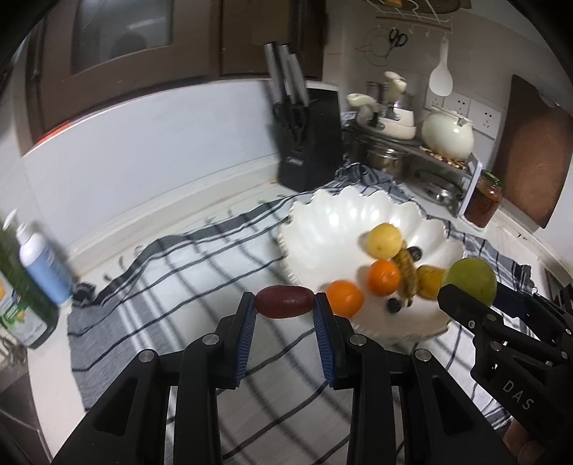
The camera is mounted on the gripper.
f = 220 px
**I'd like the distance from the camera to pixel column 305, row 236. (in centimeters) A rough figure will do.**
about 32 cm

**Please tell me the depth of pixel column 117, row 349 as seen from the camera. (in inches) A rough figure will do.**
about 8 in

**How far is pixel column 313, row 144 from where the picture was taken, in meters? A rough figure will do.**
about 0.41 m

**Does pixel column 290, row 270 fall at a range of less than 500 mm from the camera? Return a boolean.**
true

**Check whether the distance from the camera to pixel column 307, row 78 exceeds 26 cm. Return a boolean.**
true

